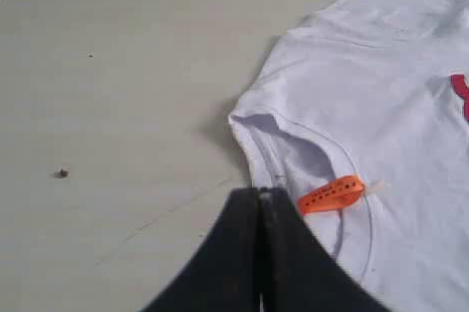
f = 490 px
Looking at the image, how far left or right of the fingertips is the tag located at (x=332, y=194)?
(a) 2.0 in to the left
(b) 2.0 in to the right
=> (b) 2.0 in to the right
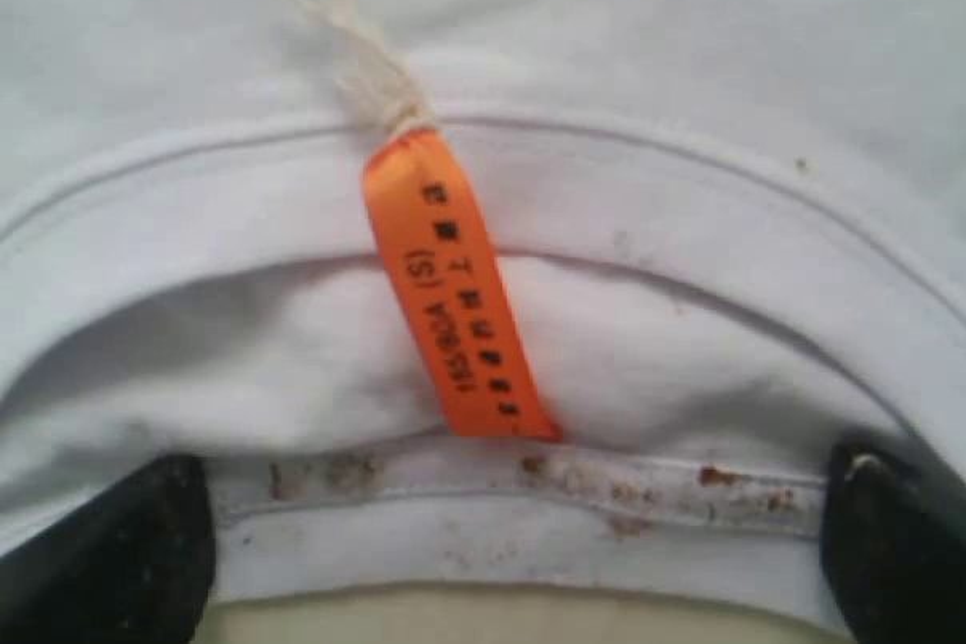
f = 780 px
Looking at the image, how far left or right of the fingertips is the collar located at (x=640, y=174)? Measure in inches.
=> 0.7 in to the right
